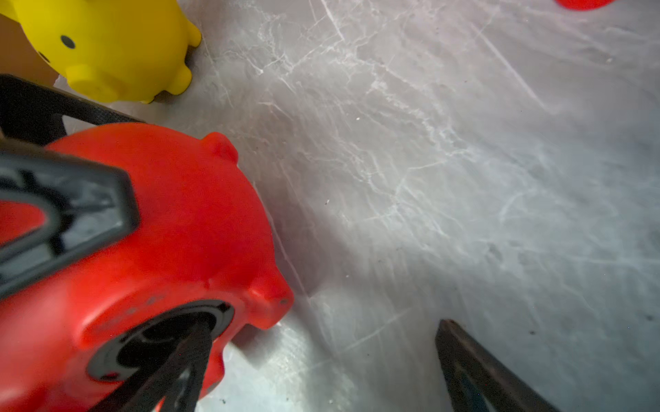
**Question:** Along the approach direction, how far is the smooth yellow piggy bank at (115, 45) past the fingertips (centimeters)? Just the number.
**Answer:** 13.4

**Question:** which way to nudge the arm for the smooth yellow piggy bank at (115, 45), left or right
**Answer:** left

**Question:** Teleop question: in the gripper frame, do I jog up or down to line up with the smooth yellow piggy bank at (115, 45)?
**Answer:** up

